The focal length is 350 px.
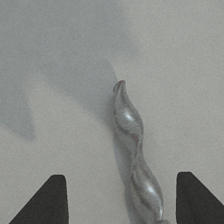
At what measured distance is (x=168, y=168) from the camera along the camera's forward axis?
139 mm

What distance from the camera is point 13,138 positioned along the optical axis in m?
0.148

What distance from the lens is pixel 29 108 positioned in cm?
15.2

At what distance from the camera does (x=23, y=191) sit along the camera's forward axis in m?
0.139

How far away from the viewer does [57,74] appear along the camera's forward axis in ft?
0.517

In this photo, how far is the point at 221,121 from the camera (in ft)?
0.474

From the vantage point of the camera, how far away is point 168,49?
0.158m

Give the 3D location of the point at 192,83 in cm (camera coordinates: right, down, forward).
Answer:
(3.5, -1.2, 15.1)

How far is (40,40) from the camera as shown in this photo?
0.165 meters

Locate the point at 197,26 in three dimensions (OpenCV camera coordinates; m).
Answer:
(0.040, -0.040, 0.162)

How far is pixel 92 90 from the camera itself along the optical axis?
0.153 metres

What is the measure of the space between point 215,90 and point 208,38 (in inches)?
1.02

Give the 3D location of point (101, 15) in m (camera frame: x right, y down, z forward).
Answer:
(-0.005, -0.046, 0.167)
